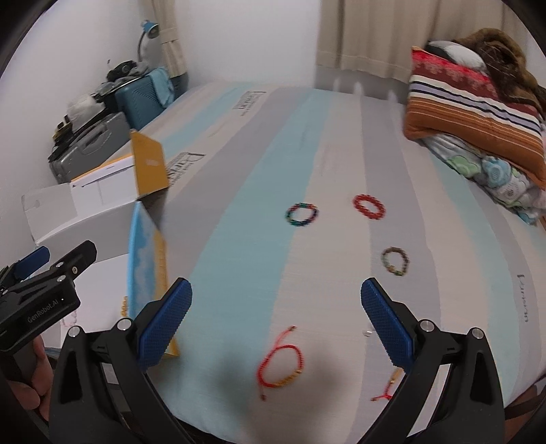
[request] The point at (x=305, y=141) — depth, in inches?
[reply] around 25.6 inches
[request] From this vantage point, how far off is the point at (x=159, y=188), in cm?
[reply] around 41.7 centimetres
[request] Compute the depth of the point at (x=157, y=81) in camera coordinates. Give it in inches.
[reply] around 33.4 inches
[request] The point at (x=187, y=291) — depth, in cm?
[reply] around 10.2 centimetres
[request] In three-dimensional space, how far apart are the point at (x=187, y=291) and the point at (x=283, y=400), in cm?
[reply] around 23.7 centimetres
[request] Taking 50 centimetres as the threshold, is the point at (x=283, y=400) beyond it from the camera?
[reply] no
